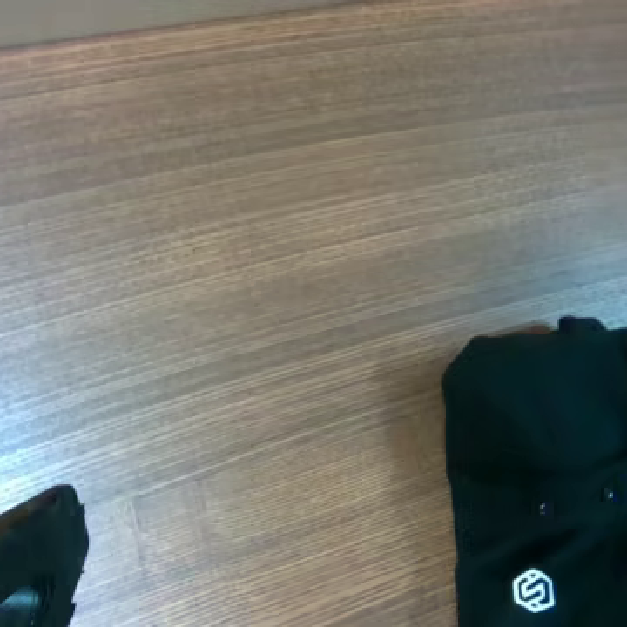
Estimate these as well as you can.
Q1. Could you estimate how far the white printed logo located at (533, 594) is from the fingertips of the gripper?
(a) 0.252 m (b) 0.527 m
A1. (a) 0.252 m

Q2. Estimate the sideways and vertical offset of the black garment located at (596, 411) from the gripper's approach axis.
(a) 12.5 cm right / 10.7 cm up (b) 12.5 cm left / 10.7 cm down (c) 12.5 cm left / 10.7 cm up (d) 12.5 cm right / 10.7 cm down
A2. (d) 12.5 cm right / 10.7 cm down

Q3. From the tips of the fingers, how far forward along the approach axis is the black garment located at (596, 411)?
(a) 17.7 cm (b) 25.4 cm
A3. (a) 17.7 cm

